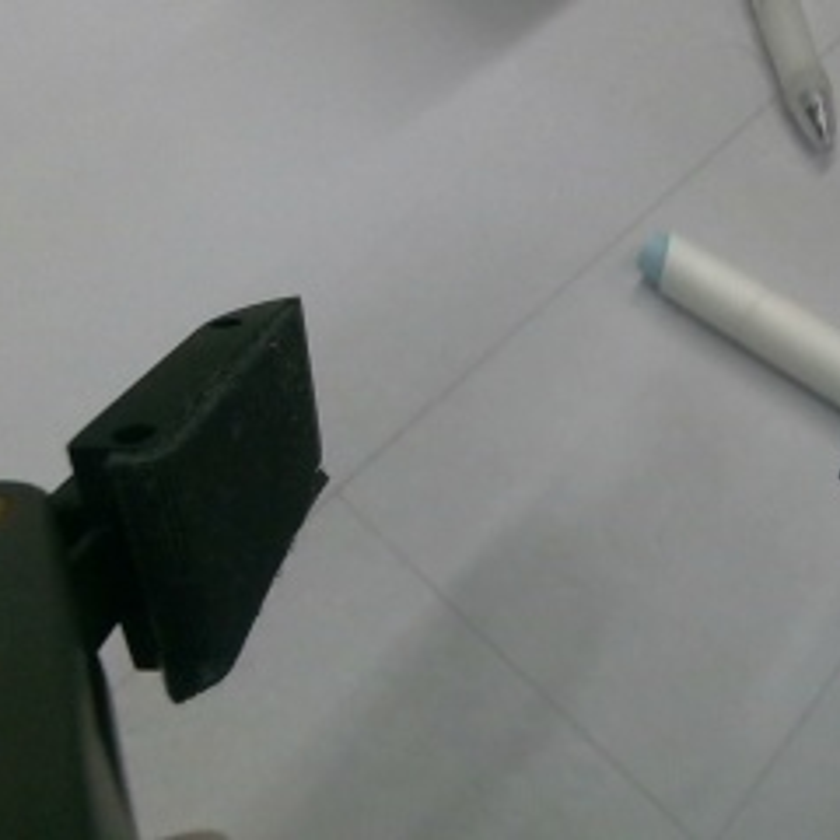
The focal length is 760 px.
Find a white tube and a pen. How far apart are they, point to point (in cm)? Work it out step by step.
White tube: at (768, 323), depth ≈ 15.5 cm
Pen: at (785, 40), depth ≈ 21.1 cm
Offset across the image ≈ 9.0 cm
Depth offset = 21.1 - 15.5 = 5.6 cm
Total distance = sqrt(offset across the image^2 + depth offset^2) = sqrt(9.0^2 + 5.6^2) = 10.6 cm
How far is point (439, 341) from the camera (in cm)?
17.0
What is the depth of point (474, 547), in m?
0.15
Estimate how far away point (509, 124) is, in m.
0.20
